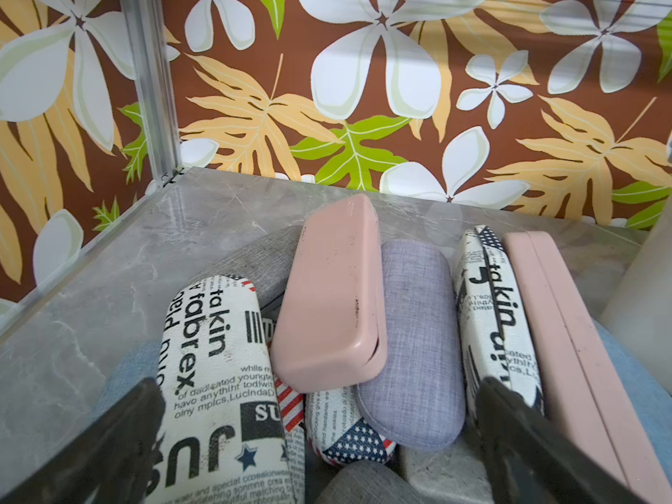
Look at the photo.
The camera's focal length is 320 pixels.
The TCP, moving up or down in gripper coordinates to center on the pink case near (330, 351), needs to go 5 cm down.
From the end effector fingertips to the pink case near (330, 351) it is 8 cm.
